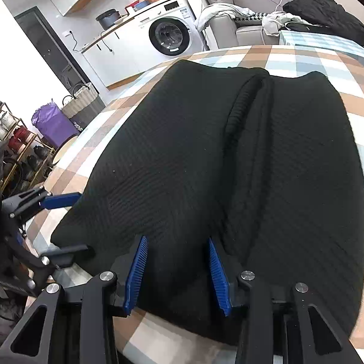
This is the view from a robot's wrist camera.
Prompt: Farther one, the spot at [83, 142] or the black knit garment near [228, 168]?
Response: The spot at [83, 142]

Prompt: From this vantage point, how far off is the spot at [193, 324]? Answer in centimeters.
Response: Around 9.3 centimeters

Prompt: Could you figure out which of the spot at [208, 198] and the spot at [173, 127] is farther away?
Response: The spot at [173, 127]

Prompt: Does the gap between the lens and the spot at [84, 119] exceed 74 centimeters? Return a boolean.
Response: True

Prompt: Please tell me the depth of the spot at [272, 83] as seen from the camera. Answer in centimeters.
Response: Around 22.3 centimeters

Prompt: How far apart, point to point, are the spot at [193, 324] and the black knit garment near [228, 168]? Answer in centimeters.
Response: Around 12.5 centimeters

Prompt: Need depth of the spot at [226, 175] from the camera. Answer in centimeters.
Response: Around 15.2 centimeters

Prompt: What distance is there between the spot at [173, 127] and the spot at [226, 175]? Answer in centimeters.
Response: Around 8.6 centimeters

